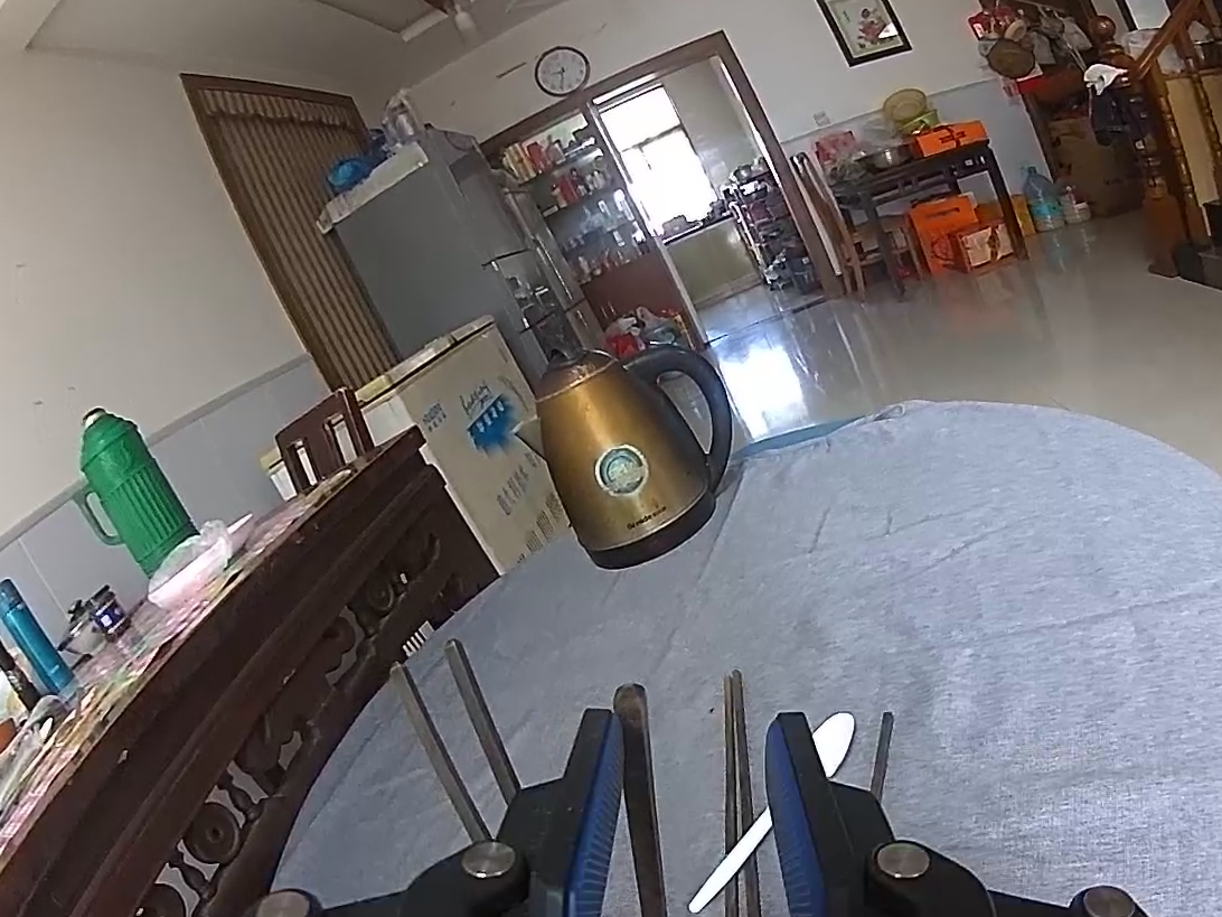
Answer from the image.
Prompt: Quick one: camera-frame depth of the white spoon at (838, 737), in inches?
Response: About 15.2 inches

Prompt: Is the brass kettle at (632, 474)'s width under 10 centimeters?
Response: No

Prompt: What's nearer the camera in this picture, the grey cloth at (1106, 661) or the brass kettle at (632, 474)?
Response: The grey cloth

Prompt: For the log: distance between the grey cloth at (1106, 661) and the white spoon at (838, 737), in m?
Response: About 0.165 meters

